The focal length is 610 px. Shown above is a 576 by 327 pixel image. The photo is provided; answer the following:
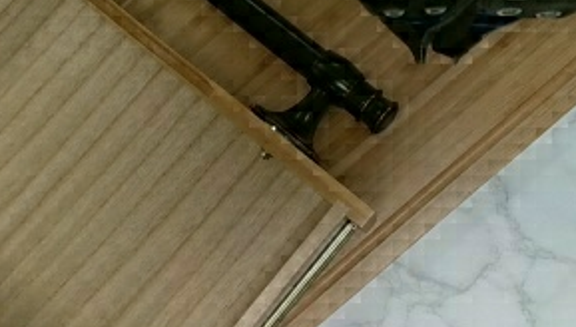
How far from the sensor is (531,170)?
422mm

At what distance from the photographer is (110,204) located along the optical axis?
0.450 metres

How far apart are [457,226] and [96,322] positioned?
26.2 cm

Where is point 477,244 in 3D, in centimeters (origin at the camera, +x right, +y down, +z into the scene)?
(13.1, 5.6, 42.2)

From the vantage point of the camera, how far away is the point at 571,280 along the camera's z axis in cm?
40.9

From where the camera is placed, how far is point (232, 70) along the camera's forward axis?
45.3 centimetres

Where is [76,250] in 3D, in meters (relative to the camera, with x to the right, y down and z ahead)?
(-0.151, 0.062, 0.449)

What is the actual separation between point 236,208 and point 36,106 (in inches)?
6.68

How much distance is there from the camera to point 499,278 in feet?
1.366

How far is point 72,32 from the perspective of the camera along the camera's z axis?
0.470 meters

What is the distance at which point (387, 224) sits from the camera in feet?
1.387

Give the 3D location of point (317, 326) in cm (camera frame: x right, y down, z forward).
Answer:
(2.1, 11.3, 42.6)

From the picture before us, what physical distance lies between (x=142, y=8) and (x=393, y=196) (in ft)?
0.772

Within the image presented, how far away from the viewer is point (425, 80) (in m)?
0.431

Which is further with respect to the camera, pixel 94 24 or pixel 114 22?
pixel 94 24

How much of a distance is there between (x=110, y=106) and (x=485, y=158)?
0.272 m

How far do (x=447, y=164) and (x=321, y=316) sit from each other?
0.137 m

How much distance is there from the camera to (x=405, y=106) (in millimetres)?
431

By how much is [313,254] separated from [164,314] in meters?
0.149
